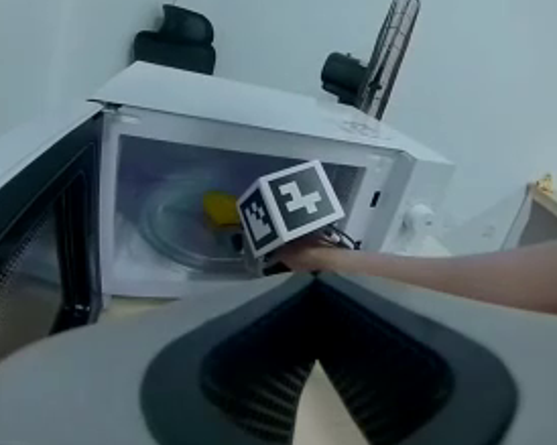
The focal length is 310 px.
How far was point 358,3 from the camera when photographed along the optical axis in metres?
1.239

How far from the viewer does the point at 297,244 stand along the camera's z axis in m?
0.323

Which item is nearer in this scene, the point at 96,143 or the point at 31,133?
the point at 31,133

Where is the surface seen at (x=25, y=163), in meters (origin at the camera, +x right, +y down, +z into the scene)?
(-0.130, -0.021, 0.135)

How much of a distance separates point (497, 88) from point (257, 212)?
1.739 meters

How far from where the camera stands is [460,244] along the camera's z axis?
1.863 m

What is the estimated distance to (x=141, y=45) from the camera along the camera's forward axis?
1094 mm

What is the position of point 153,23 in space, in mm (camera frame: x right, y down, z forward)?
(-609, -879, 1171)

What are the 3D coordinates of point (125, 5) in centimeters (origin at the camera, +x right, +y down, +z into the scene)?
(-65.4, -82.7, 96.7)

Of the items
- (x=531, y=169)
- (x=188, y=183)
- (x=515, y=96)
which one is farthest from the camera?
(x=531, y=169)

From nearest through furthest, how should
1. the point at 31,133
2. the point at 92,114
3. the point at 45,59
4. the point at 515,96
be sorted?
the point at 31,133
the point at 92,114
the point at 45,59
the point at 515,96

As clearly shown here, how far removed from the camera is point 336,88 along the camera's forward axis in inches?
42.35

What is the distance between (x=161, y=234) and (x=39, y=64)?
96.2 centimetres

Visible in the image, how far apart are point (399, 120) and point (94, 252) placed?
1.583 metres

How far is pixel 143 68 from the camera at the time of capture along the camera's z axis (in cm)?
41.3

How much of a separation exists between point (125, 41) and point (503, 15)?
191.6 cm

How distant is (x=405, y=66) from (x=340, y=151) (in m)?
1.379

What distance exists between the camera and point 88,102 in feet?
0.755

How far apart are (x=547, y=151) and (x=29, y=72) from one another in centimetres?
260.6

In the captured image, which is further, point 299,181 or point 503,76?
point 503,76

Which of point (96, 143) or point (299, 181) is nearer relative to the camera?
point (96, 143)

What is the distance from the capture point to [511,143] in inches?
57.94

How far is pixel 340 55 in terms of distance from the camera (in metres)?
1.026
